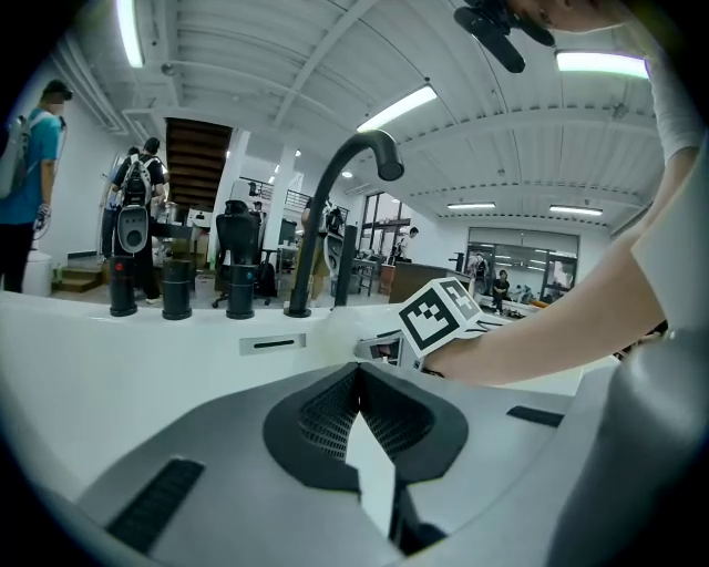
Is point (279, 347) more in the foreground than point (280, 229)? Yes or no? Yes
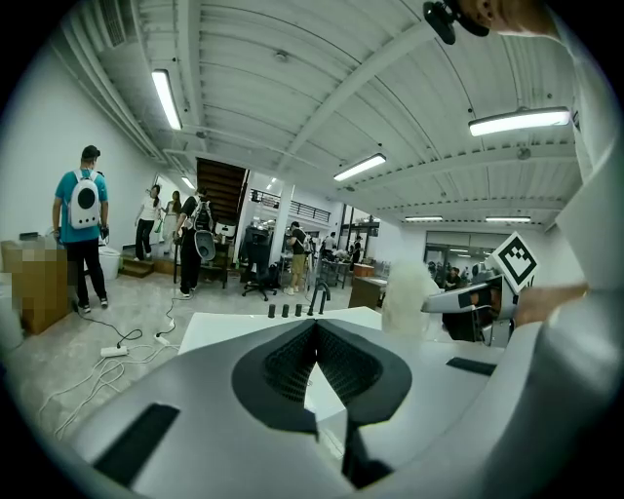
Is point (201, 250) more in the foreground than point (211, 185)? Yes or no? Yes
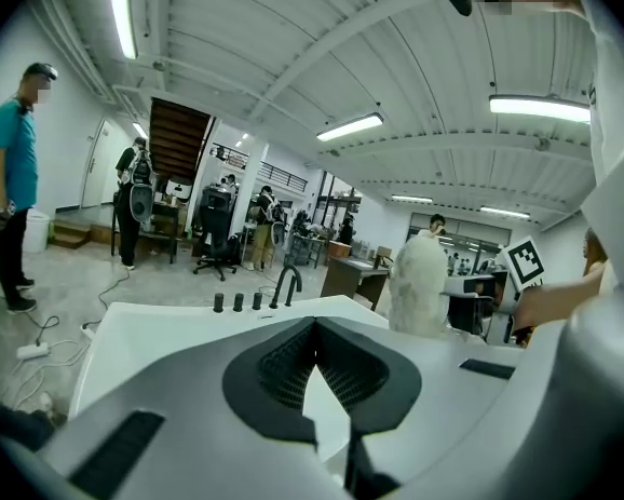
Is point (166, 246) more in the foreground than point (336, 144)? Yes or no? Yes
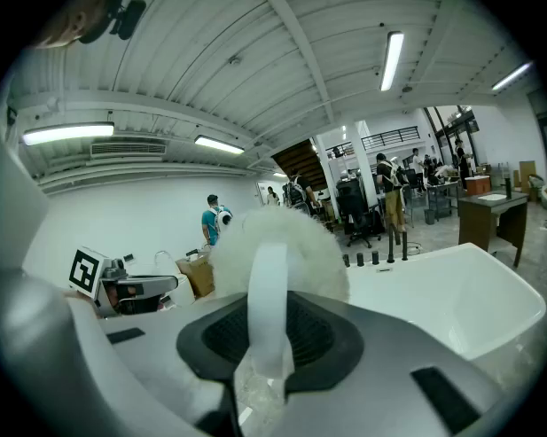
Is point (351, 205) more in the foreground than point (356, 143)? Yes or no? Yes
